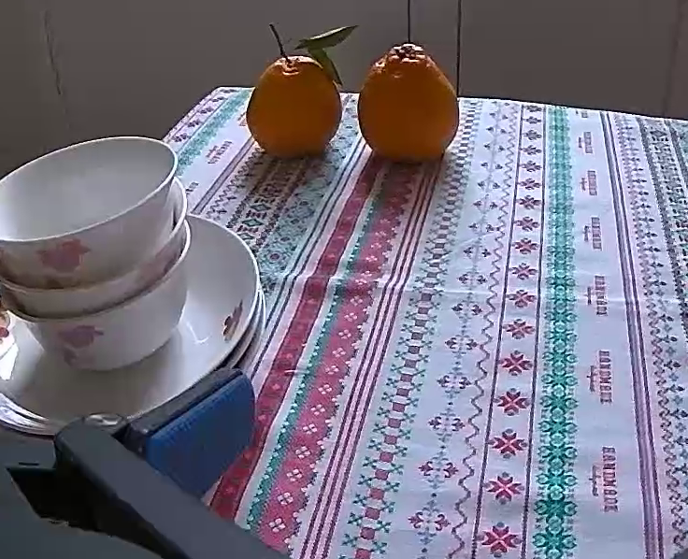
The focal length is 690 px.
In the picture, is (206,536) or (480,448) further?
(480,448)

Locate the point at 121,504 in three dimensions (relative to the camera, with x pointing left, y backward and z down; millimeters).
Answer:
(26, -74, 26)

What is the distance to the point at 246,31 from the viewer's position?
3.949ft

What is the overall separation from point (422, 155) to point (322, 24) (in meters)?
0.725

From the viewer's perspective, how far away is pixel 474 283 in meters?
0.433

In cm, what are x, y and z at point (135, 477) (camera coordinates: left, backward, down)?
(2.7, -8.2, 2.4)

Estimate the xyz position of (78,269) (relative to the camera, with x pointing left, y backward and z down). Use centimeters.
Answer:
(12.0, -29.8, -0.2)

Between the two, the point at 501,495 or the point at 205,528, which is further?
the point at 501,495

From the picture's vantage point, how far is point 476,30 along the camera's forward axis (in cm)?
112.4

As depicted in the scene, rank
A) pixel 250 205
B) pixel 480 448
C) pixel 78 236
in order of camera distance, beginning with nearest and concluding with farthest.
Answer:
pixel 78 236 → pixel 480 448 → pixel 250 205

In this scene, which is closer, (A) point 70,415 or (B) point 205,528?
(B) point 205,528

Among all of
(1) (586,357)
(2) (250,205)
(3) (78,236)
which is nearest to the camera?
(3) (78,236)

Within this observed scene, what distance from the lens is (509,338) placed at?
0.391 meters

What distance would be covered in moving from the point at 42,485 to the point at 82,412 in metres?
0.287

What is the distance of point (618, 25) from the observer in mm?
1059

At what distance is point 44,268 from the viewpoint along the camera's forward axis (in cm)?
29.6

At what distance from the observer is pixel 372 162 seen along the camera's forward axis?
56.4 cm

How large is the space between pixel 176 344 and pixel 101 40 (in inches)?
42.95

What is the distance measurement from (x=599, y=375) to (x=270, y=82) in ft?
1.127

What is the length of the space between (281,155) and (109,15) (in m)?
0.869

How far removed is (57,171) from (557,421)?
0.981 feet

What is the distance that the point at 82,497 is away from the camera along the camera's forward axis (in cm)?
8.6

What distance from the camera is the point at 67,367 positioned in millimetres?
368
